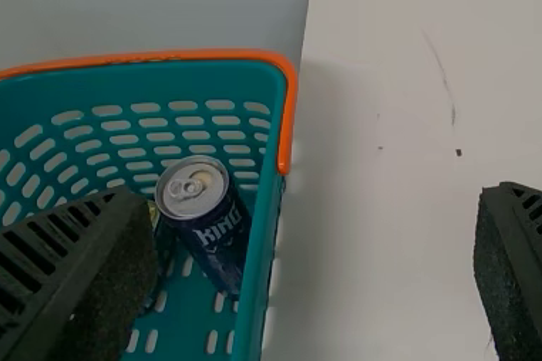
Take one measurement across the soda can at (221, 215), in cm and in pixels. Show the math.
Real size: about 5.3 cm
Opposite edges: (186, 245), (241, 200)
Size in pixels = sqrt((241 - 186)^2 + (245 - 200)^2) = 71 px
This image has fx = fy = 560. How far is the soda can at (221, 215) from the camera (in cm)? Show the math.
Depth = focal length * real size / size in pixels = 560 * 5.3 / 71 = 41.8 cm
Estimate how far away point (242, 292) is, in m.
0.292
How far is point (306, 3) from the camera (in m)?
0.583
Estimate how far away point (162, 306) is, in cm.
51.6
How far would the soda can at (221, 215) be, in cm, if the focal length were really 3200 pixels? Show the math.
Depth = focal length * real size / size in pixels = 3200 * 5.3 / 71 = 238.9 cm
